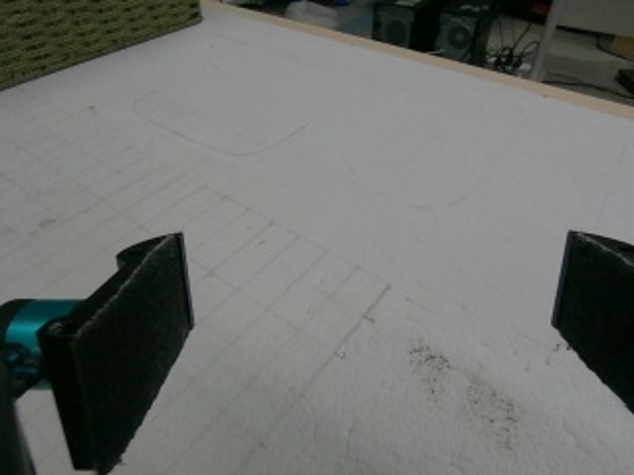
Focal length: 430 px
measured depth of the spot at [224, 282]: 0.216 meters.
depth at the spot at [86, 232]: 0.243 meters.
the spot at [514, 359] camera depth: 0.183 meters.
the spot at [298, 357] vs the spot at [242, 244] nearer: The spot at [298, 357].
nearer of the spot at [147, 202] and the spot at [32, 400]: The spot at [32, 400].
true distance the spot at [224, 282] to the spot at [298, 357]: 0.057 meters.
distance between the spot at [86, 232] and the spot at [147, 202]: 0.038 meters.
